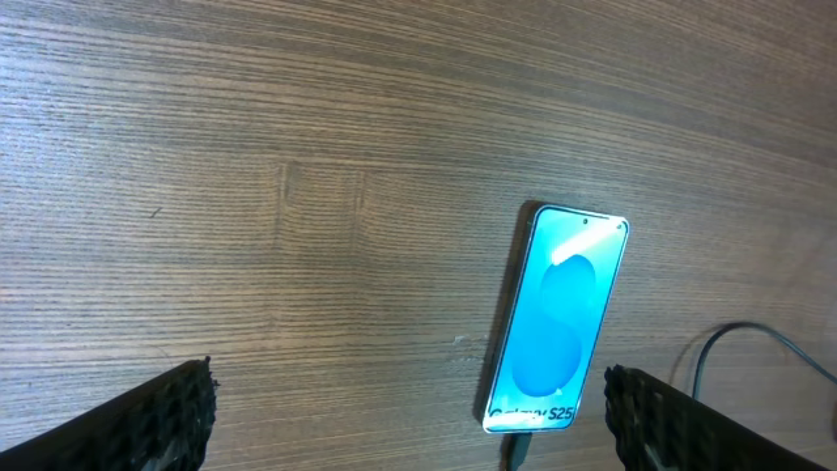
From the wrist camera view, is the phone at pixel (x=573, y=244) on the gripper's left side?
no
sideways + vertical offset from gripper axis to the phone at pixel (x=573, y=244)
right 92 millimetres; down 42 millimetres
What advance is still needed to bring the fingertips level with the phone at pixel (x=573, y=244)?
154 millimetres
